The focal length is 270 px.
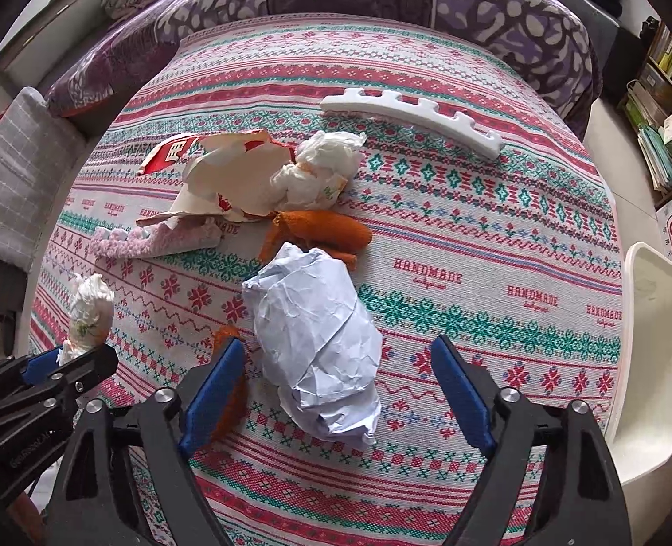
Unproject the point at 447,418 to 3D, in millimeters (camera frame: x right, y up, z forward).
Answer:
(60, -79, 124)

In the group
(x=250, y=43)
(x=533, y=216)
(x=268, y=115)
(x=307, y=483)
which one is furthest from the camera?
(x=250, y=43)

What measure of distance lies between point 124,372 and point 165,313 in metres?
0.066

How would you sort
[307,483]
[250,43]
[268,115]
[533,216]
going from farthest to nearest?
[250,43] > [268,115] > [533,216] > [307,483]

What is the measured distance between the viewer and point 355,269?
153 millimetres

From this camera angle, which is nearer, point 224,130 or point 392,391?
point 392,391

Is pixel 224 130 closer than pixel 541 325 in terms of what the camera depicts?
No

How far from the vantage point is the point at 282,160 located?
14.6cm

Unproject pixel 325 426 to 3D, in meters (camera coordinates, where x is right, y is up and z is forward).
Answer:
(-0.004, -0.059, 0.094)

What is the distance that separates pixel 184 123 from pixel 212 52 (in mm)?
167

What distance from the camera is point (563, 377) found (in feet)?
0.383

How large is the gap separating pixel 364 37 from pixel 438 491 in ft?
1.336

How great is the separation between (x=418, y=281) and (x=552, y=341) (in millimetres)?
97

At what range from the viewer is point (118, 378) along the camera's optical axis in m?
0.150

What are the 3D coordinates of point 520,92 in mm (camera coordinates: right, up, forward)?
(203, 198, 199)

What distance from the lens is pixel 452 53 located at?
207 millimetres

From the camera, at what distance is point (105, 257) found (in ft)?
0.595

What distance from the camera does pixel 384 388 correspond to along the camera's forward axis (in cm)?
13.3

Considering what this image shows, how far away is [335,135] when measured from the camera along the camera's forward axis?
5.50 inches

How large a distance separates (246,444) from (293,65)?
308 millimetres

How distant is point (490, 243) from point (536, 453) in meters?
0.140

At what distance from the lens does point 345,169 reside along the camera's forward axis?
0.141 meters

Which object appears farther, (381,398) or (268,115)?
(268,115)
